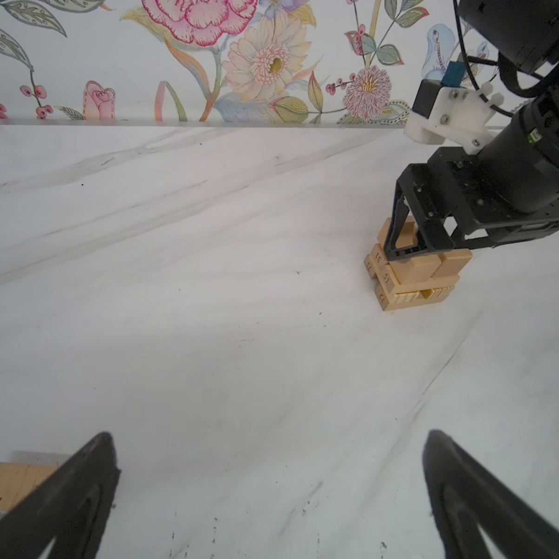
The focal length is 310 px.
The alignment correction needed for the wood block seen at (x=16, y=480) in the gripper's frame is 7 inches to the left and 5 inches down.
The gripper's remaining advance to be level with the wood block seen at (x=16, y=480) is 3 inches.
